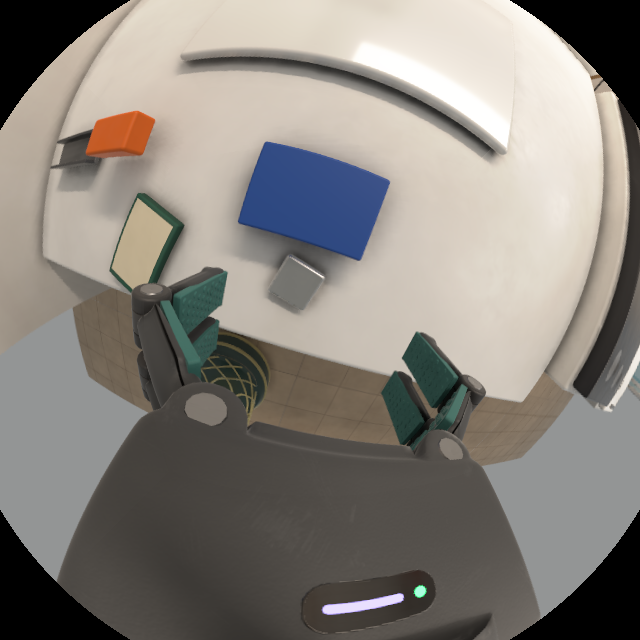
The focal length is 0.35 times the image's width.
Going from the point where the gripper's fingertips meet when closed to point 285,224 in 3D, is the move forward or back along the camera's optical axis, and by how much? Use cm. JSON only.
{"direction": "forward", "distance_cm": 7.0}

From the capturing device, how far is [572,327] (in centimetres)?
28.3

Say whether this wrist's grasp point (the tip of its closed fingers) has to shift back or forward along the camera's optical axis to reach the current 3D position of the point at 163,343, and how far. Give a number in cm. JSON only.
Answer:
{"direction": "back", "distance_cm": 7.9}

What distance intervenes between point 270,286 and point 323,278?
6.1 cm

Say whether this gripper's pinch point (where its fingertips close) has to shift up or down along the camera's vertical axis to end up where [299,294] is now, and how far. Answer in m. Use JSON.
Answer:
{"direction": "up", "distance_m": 0.041}

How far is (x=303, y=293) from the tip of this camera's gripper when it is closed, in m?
0.132

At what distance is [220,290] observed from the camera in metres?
0.109

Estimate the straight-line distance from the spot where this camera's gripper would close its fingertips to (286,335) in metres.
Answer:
0.164

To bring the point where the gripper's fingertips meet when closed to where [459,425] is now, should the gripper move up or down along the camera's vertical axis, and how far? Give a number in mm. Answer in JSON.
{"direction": "down", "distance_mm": 22}

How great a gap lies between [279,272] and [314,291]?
0.148ft

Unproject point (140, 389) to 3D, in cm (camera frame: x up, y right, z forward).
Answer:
(-64.7, -167.0, 154.6)

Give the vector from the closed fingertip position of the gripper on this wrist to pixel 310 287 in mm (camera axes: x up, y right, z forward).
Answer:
(48, -7, 122)

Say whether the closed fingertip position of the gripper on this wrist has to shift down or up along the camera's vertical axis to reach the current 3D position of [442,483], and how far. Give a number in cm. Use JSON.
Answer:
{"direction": "down", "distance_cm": 2.0}

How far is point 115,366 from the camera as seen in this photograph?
4.763 feet

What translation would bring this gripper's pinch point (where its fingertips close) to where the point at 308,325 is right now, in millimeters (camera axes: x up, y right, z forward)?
(5, -11, 154)

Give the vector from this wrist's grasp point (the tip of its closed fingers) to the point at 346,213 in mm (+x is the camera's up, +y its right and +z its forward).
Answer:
(113, 29, 67)

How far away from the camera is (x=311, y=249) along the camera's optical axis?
9.63 inches

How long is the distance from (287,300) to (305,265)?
0.150ft

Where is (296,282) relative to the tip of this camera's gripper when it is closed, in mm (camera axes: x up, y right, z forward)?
(54, -23, 119)

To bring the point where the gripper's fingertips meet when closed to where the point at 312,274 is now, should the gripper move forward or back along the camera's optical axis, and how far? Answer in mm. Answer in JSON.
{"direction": "forward", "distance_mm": 116}
